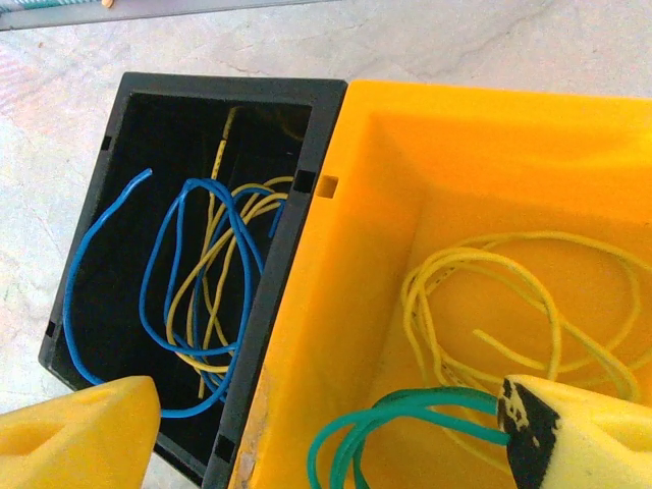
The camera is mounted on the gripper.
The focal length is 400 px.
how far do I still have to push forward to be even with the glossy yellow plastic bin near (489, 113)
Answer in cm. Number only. 4.2
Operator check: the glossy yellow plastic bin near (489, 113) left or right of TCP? right
